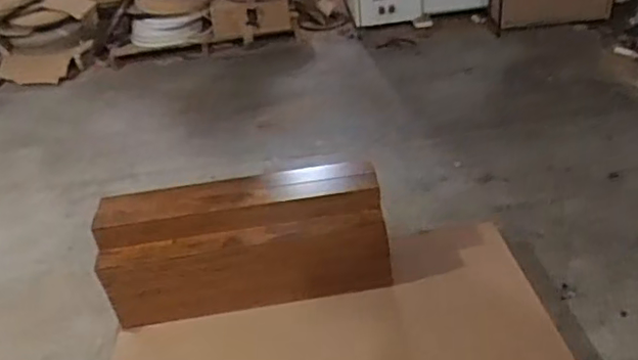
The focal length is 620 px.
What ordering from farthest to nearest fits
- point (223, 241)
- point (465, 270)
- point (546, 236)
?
point (546, 236), point (465, 270), point (223, 241)

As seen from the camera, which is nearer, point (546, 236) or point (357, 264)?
point (357, 264)

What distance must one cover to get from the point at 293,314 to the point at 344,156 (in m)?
1.23

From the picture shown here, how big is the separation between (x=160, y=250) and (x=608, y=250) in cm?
140.5

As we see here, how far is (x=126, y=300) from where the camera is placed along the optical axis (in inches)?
64.61

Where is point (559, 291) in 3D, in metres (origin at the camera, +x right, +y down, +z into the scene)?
(0.719, 0.334, 1.852)

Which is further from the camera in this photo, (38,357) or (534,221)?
(534,221)

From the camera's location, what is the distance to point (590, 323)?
1.76 m

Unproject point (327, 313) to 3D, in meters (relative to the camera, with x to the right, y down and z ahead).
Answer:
(0.024, 0.374, 1.742)

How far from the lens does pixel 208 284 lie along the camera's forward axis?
166.0 cm

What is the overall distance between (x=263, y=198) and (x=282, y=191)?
5.7 centimetres

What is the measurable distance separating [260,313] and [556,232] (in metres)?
1.03

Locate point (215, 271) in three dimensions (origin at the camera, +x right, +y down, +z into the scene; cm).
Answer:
(-27.4, 24.1, 163.7)

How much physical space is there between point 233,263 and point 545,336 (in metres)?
0.88

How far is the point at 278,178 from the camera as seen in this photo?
1.69 meters

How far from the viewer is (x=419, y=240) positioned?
2019 mm

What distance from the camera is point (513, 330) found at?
5.637 feet

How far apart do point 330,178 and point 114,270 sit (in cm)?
61.9

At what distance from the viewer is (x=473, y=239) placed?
2.03 metres

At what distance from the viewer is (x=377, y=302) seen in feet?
5.78

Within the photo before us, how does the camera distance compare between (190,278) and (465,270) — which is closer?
(190,278)

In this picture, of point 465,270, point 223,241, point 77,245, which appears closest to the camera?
point 223,241

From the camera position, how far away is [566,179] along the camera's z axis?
2.32 meters
